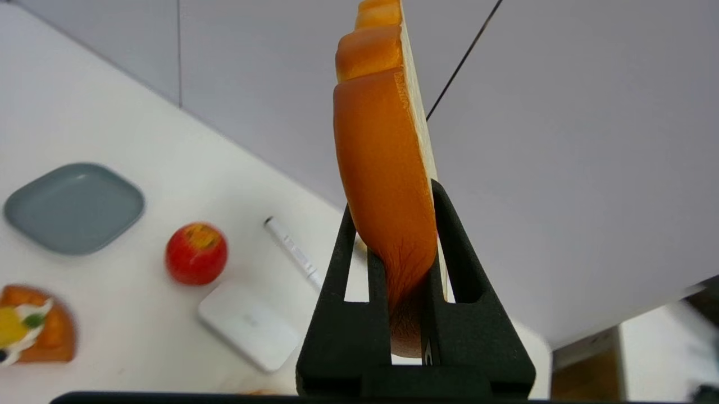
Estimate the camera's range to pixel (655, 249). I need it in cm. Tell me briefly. From the lens, pixel (655, 249) is about 45.4 centimetres away.
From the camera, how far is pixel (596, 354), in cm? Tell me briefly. The camera is separated from pixel (596, 354) by 84.1 centimetres.
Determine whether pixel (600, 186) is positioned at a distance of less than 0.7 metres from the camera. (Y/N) Y
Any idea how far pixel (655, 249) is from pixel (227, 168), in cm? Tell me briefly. Pixel (227, 168) lies at a distance from pixel (655, 249) of about 63.7 centimetres.
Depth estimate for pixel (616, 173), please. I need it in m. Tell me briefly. Along the camera's viewing axis, pixel (616, 173) is 0.415 metres out.
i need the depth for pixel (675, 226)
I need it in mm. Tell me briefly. The camera sees pixel (675, 226) at a depth of 424 millimetres.
